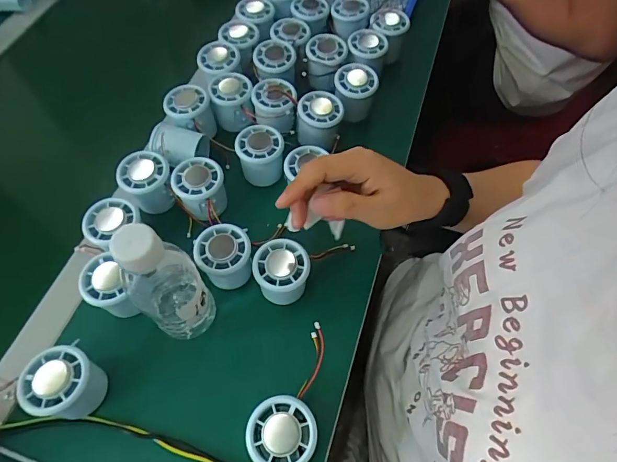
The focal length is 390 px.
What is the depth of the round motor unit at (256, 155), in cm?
48.9
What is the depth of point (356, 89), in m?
0.51
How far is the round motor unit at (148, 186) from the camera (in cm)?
46.6
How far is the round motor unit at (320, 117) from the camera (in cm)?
50.3
